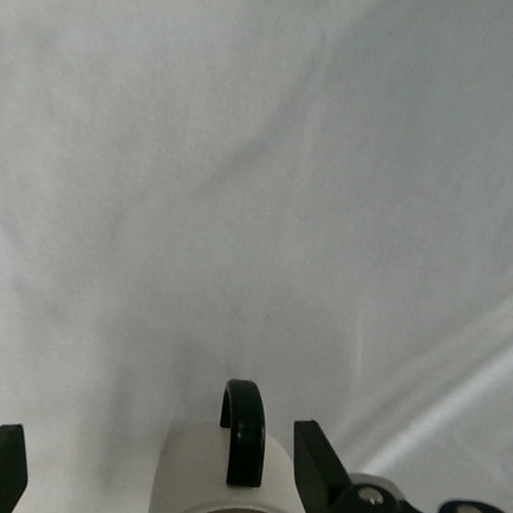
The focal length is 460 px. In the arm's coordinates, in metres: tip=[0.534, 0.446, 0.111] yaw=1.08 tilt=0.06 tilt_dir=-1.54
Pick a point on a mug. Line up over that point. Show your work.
Mug: pixel (223, 489)
Spot straight below the gripper: (179, 339)
Offset right in the image ≈ 0.024 m
Offset up in the image ≈ -0.038 m
Image right, in the arm's axes = (cos(yaw), sin(yaw)) = (cos(1.08), sin(1.08)) = (0.471, 0.882)
Image up, in the arm's axes = (-sin(yaw), cos(yaw)) = (-0.882, 0.471)
Move = offset right × image right + offset up × image up = 0.024 × (0.471, 0.882) + (-0.038) × (-0.882, 0.471) = (0.045, 0.003) m
Target = tip + move = (0.534, 0.446) + (0.045, 0.003) = (0.579, 0.449) m
Length of the move = √(0.045² + 0.003²) = 0.045 m
Lined up before the move (within 0.02 m)? 0.045 ≥ 0.02, so no
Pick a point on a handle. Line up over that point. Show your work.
Handle: pixel (241, 416)
Spot straight below the gripper: (179, 339)
Offset right in the image ≈ 0.031 m
Offset up in the image ≈ -0.005 m
Image right, in the arm's axes = (cos(yaw), sin(yaw)) = (cos(1.08), sin(1.08)) = (0.471, 0.882)
Image up, in the arm's axes = (-sin(yaw), cos(yaw)) = (-0.882, 0.471)
Move = offset right × image right + offset up × image up = 0.031 × (0.471, 0.882) + (-0.005) × (-0.882, 0.471) = (0.019, 0.025) m
Target = tip + move = (0.534, 0.446) + (0.019, 0.025) = (0.553, 0.471) m
Length of the move = √(0.019² + 0.025²) = 0.031 m
Lined up before the move (within 0.02 m)? 0.031 ≥ 0.02, so no
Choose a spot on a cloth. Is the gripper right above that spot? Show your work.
Cloth: pixel (105, 197)
Spot straight below the gripper: (179, 339)
Offset right in the image ≈ -0.039 m
Offset up in the image ≈ 0.081 m
Image right, in the arm's axes = (cos(yaw), sin(yaw)) = (cos(1.08), sin(1.08)) = (0.471, 0.882)
Image up, in the arm's axes = (-sin(yaw), cos(yaw)) = (-0.882, 0.471)
Move = offset right × image right + offset up × image up = -0.039 × (0.471, 0.882) + 0.081 × (-0.882, 0.471) = (-0.090, 0.004) m
Target = tip + move = (0.534, 0.446) + (-0.090, 0.004) = (0.444, 0.450) m
Length of the move = √((-0.090)² + 0.004²) = 0.090 m
Lined up (within 0.02 m)? 0.090 ≥ 0.02, so no
